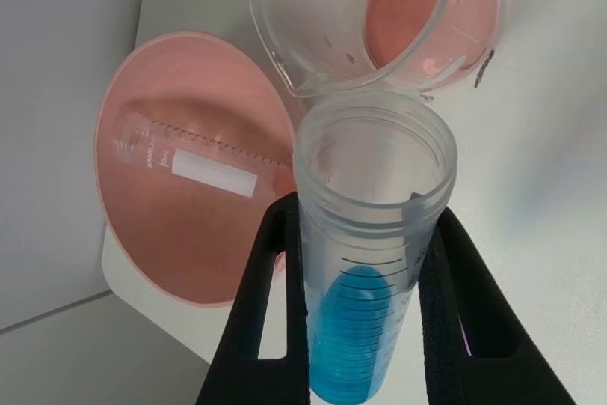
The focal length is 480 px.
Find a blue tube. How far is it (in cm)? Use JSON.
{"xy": [368, 260], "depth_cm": 10.5}
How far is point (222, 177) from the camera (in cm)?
28.4
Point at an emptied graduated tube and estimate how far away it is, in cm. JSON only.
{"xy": [195, 162], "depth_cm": 28.1}
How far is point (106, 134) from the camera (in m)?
0.290
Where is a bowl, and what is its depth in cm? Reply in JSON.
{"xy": [167, 260], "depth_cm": 30.5}
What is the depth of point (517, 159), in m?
0.253
